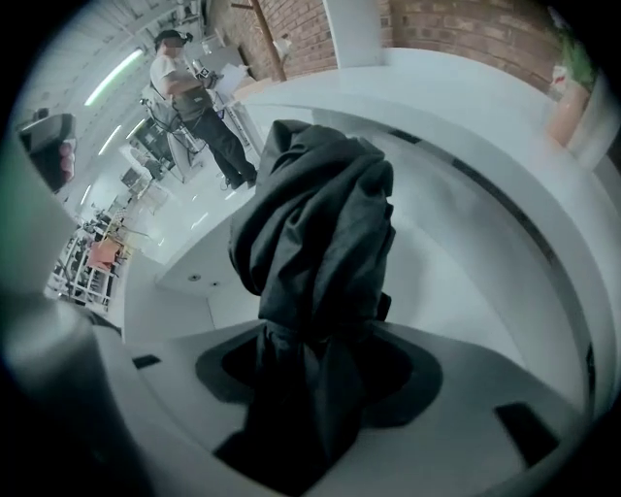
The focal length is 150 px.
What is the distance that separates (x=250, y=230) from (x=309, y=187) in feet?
0.13

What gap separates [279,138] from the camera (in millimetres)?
84

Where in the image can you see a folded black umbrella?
(315, 244)

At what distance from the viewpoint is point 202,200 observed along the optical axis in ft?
5.05

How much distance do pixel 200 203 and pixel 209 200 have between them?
0.19m

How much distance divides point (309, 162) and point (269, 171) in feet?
0.10

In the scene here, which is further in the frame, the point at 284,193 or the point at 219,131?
the point at 219,131

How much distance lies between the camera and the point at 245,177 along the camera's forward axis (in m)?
1.21

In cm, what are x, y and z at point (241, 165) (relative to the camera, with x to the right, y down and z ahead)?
(-62.9, -70.0, 109.1)

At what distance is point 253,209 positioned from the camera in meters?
0.08

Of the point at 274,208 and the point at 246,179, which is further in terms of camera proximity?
the point at 246,179

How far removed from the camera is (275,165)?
0.08 meters

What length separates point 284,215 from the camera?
2.87 inches

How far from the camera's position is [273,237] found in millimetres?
75

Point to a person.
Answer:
(189,92)

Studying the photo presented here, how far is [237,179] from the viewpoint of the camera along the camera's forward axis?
126.8cm

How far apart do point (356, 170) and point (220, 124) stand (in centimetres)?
132.2

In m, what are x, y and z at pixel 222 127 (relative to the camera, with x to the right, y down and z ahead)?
(-0.681, -0.886, 0.804)
